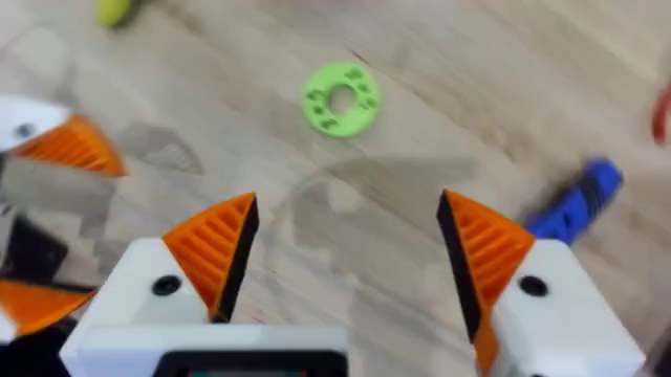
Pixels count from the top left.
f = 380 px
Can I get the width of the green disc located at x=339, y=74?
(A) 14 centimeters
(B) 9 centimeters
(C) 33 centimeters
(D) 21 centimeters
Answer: B
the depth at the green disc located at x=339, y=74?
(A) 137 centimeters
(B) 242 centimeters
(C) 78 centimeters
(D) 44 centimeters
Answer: D
